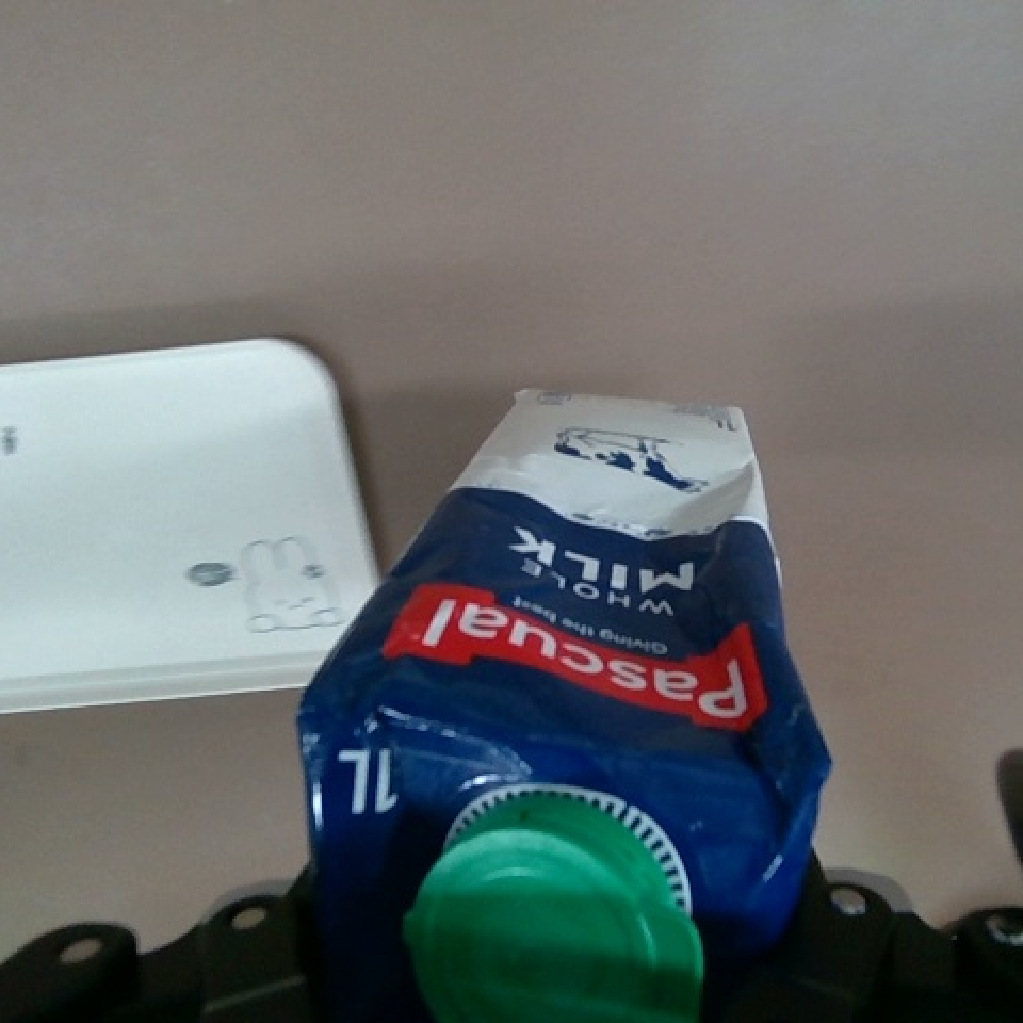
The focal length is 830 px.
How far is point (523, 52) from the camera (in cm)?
39.8
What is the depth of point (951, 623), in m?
0.528
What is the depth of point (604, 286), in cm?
44.2
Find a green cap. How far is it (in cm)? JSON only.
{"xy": [544, 917], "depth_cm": 10.4}
